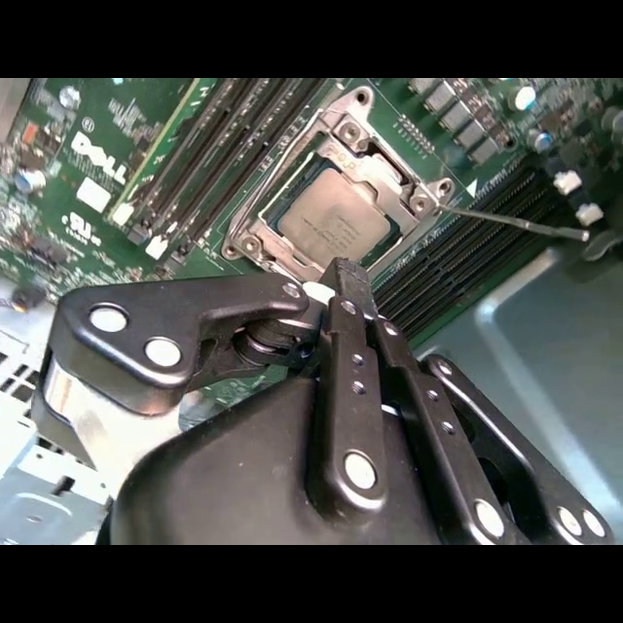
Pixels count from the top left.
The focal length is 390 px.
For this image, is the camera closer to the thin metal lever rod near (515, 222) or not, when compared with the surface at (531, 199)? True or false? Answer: True.
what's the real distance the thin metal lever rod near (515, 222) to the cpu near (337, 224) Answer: ~7.6 centimetres.
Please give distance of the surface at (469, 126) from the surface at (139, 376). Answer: ~16.1 centimetres.
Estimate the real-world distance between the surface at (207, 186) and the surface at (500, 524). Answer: ~16.8 centimetres.
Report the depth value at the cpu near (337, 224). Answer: ~18.2 centimetres.
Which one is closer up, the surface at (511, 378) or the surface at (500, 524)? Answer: The surface at (500, 524).
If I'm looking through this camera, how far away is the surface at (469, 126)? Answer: ~16.0 centimetres.
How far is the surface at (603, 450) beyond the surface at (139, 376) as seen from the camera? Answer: ~6.4 centimetres.
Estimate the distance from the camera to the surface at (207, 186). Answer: ~17.9 centimetres.
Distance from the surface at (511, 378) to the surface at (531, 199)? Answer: ~8.5 centimetres.
